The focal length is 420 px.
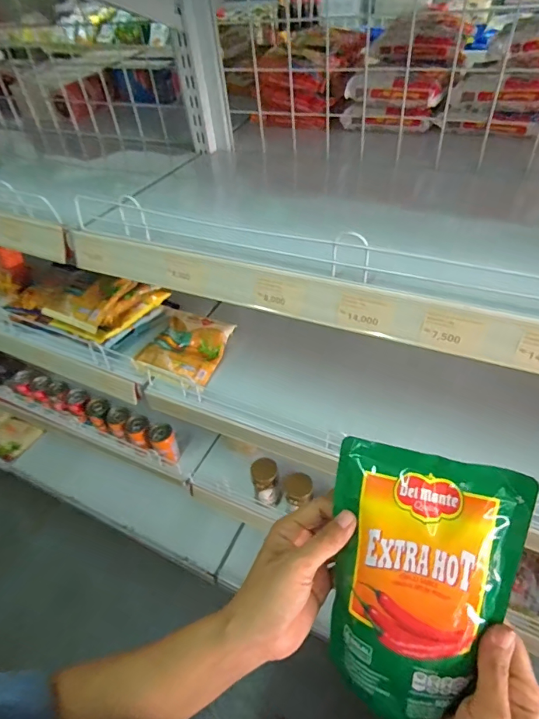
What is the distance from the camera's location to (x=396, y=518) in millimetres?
309

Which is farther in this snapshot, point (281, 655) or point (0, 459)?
point (0, 459)

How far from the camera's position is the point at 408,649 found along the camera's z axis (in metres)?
0.297

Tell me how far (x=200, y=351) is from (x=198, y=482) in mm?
357

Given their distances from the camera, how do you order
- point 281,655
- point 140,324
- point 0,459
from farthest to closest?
1. point 0,459
2. point 140,324
3. point 281,655

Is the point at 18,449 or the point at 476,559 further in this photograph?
the point at 18,449

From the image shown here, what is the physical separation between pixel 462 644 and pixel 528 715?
53mm

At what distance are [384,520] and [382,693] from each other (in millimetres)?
124

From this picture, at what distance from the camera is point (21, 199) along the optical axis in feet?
1.638

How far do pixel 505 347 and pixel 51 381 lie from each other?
1.087 metres

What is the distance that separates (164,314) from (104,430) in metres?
0.389

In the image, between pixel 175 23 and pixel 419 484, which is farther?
pixel 175 23

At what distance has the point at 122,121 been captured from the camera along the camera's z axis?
0.772 meters

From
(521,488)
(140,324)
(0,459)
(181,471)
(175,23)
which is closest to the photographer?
(521,488)

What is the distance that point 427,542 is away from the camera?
301 millimetres

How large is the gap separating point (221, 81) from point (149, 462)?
0.779 m

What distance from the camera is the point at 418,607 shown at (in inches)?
11.70

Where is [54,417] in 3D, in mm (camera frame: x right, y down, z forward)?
(-550, 149, 1079)

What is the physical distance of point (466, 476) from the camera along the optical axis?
30.0 cm

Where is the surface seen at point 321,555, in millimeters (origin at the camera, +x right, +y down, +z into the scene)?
(39, 145, 311)

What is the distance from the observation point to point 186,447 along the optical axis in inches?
39.67

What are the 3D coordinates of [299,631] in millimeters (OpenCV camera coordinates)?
(23, 209, 324)

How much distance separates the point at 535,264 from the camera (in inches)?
24.36
